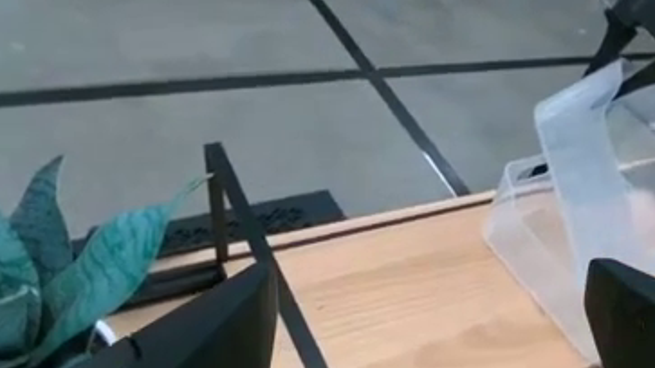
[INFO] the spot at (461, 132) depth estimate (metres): 2.3
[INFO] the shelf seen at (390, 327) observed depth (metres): 0.5
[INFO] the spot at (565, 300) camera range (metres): 0.5
